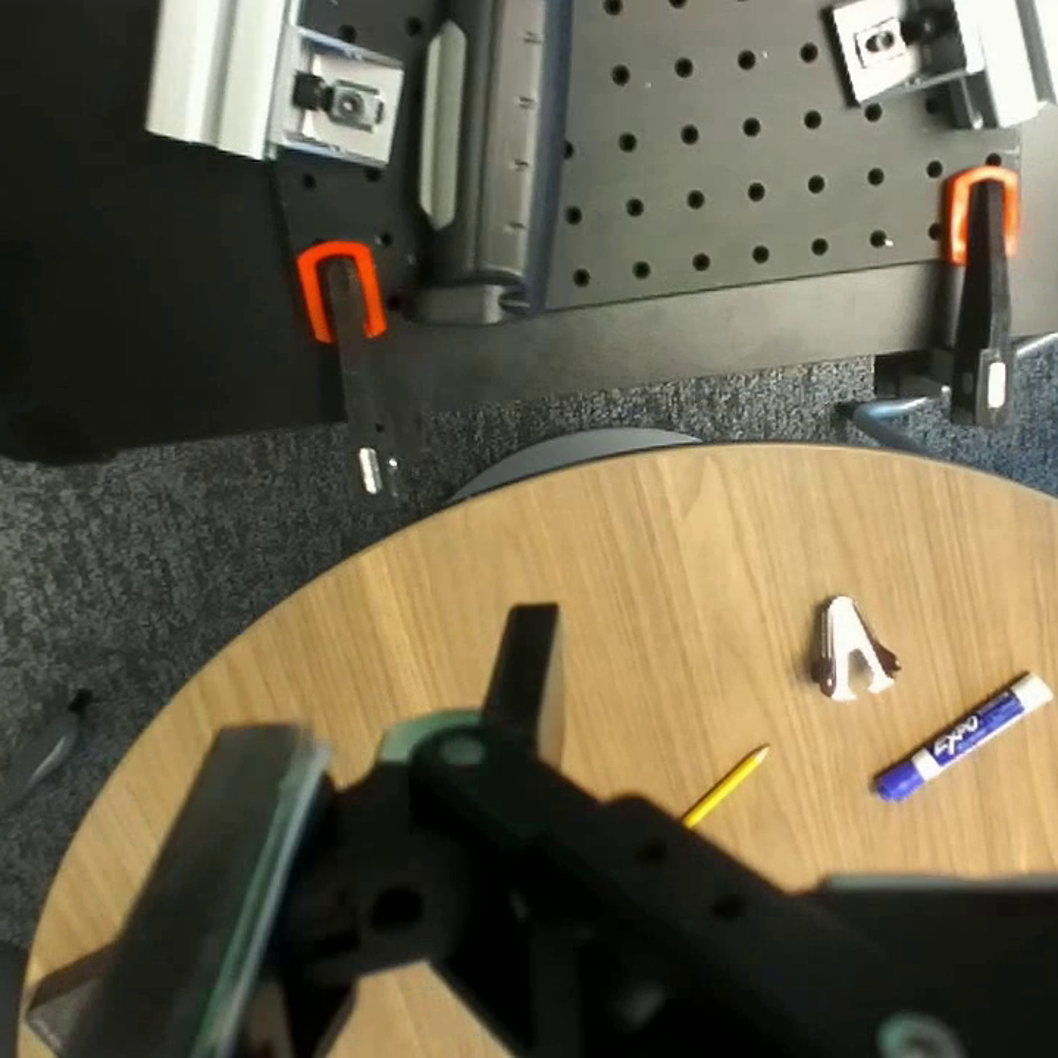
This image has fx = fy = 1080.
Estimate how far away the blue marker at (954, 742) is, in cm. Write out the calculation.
Physical span ≈ 12.8 cm
Opposite edges: (878, 794), (1044, 682)
Span in the image = sqrt((1044 - 878)^2 + (794 - 682)^2) = 200 px
Distance from the camera = focal length * physical span / span in the image = 1080 * 12.8 / 200 = 69.1 cm
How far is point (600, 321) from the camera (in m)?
0.47
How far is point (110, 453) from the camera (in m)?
0.46
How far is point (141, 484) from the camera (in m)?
1.29
